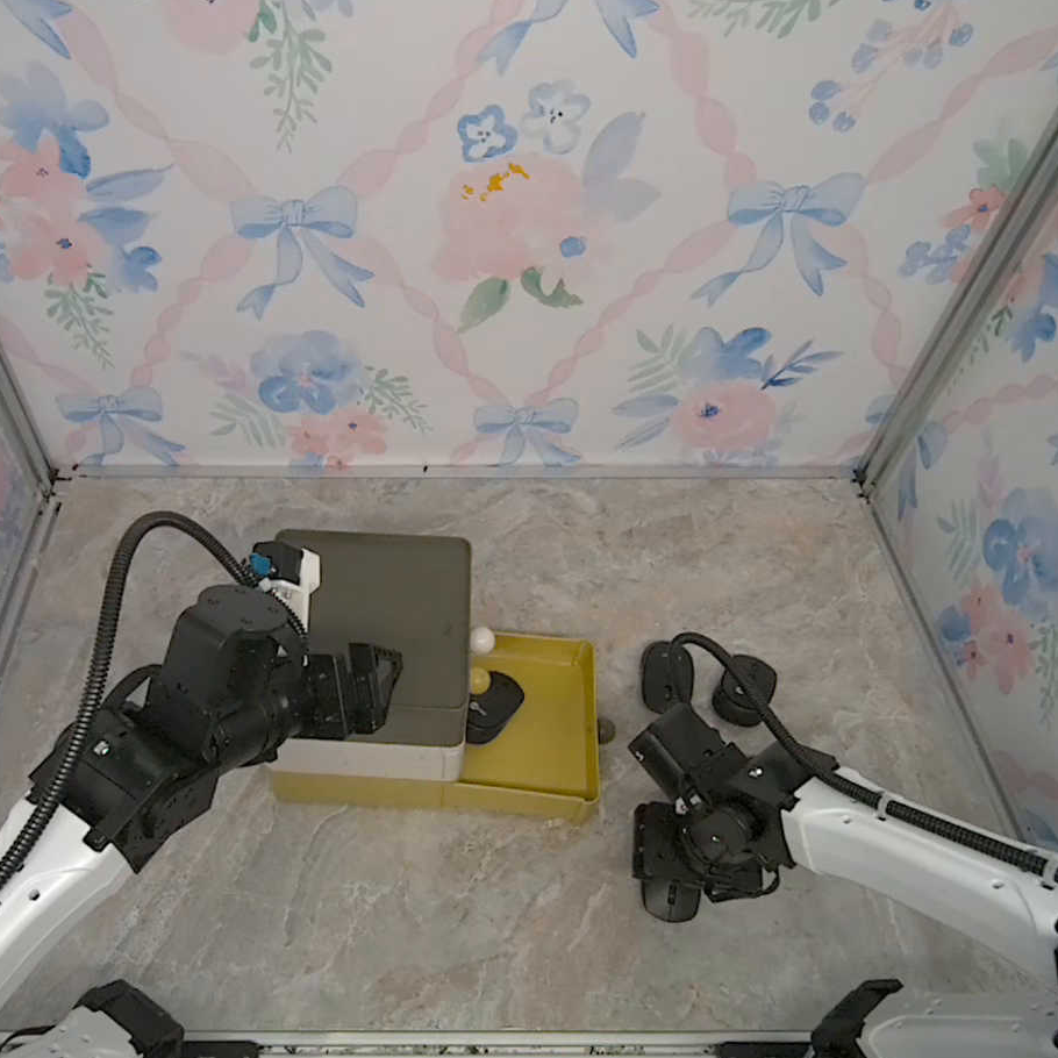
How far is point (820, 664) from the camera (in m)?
1.04
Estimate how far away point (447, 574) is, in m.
0.85
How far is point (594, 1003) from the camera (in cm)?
80.8
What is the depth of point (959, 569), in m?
1.09
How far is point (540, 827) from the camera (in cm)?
91.3
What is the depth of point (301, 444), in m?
1.24
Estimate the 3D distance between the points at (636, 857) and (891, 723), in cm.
40.0
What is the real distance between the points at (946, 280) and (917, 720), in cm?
52.5
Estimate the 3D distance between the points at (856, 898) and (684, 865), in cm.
23.7
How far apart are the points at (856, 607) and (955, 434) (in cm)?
25.7
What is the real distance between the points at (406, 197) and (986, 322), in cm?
70.7
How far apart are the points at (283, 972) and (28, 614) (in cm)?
56.1
